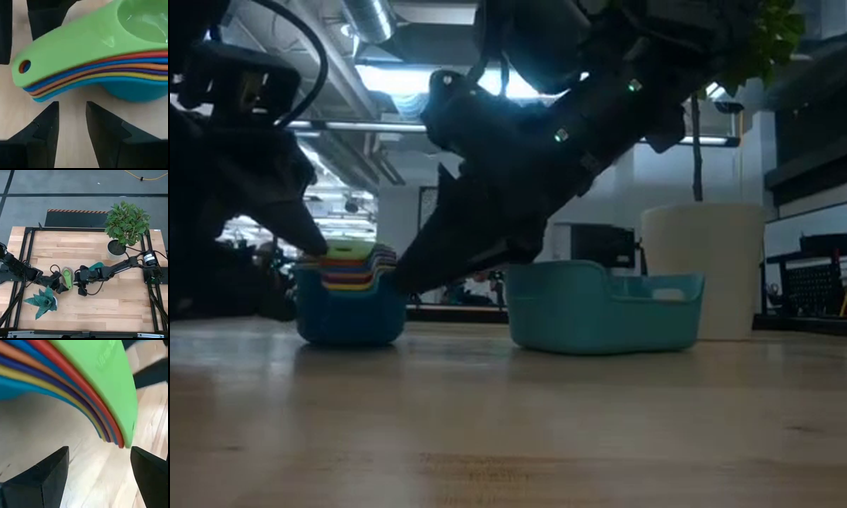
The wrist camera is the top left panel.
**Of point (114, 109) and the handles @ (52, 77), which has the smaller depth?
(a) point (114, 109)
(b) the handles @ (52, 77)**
b

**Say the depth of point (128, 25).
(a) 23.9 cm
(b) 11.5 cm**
b

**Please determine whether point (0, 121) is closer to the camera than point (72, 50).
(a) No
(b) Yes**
a

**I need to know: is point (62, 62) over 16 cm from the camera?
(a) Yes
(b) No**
b

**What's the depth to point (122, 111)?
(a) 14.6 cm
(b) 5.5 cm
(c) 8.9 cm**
a

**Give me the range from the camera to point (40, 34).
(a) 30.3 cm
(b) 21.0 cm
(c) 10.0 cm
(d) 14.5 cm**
d

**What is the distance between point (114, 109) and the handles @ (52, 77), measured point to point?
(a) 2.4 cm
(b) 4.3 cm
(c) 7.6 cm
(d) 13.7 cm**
c

